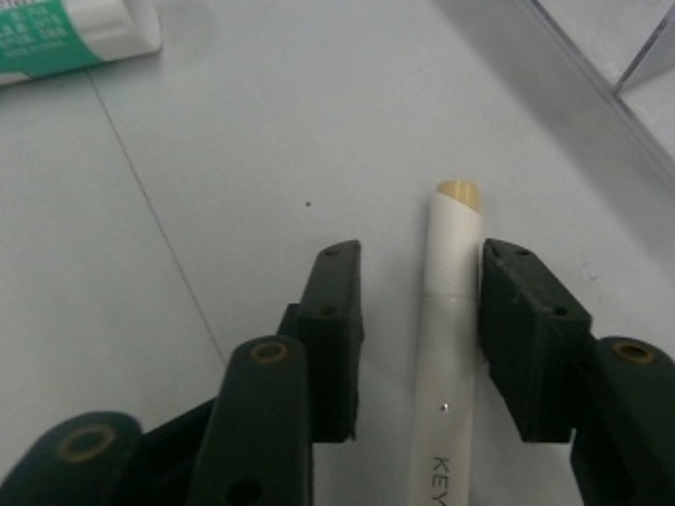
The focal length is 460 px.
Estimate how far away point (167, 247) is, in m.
0.121
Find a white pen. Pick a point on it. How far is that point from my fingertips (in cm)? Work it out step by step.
Where the fingertips would meet: at (417, 279), depth: about 11.2 cm
White pen: at (448, 346), depth: about 9.9 cm
Forward = object depth - fingertip depth = 9.9 - 11.2 = -1.3 cm
Right of the fingertips: about 0.6 cm
Down from the fingertips: about 1.4 cm
Straight-line distance = sqrt(forward^2 + right^2 + down^2) = sqrt((-1.3)^2 + 0.6^2 + 1.4^2) = 2.0 cm
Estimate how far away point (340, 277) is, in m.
0.083
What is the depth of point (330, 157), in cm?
12.4
